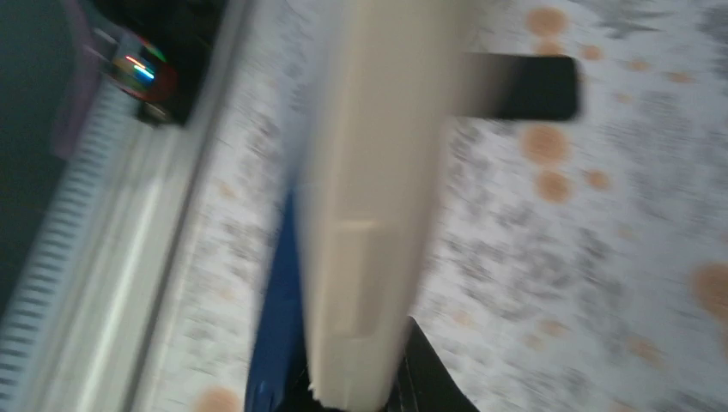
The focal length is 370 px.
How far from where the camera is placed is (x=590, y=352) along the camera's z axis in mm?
272

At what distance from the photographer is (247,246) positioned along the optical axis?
33.7cm

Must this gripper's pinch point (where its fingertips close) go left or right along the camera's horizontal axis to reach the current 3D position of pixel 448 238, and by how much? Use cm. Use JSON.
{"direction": "right", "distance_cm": 6.9}

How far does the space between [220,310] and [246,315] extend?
25 millimetres

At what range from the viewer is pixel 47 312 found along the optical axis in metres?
0.335

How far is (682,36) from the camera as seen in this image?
14.00 inches

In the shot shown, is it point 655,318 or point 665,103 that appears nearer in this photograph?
point 655,318

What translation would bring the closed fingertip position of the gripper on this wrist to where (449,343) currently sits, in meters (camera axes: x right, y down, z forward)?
(0.064, 0.071, 0.192)

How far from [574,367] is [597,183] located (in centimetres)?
15.4

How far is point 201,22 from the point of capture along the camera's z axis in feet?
1.339

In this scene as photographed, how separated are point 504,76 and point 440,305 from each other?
8.97 inches

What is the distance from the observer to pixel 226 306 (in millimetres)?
320

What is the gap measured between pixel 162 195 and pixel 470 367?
0.324m

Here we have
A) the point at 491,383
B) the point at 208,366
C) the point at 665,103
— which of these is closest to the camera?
the point at 491,383

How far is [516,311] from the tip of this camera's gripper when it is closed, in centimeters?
23.1

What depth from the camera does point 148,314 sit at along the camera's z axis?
1.071ft

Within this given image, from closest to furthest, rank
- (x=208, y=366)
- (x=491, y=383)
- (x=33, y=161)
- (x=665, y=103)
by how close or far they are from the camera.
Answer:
(x=491, y=383) < (x=208, y=366) < (x=665, y=103) < (x=33, y=161)

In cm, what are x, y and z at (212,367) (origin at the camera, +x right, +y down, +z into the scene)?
(-12.7, 13.1, 30.4)

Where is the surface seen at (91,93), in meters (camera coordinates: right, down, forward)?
(-0.320, -0.136, 0.425)

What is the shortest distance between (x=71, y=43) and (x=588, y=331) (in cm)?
62.8

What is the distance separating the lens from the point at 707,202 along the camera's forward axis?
0.299 meters

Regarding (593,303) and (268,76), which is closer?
(593,303)

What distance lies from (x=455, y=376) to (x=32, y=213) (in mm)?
440

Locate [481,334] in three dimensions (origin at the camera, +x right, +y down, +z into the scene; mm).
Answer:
(90, 97, 286)

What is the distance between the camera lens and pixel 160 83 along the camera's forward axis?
14.91 inches

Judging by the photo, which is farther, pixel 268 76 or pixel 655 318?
pixel 268 76

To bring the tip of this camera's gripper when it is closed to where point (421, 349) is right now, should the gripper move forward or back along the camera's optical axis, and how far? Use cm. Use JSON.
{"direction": "back", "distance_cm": 2.2}
